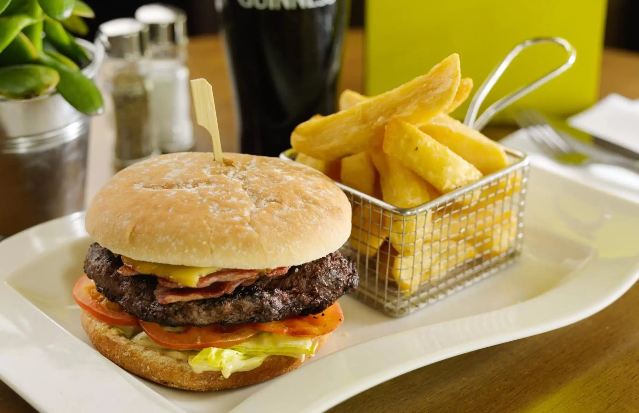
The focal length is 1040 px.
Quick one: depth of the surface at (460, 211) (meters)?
0.468
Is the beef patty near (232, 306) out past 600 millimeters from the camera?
no
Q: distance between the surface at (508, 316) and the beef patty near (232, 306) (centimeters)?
11.6
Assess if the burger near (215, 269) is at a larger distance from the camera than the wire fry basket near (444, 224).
no
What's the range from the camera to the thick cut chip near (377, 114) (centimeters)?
45.5
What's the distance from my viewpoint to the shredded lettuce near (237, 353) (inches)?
16.1
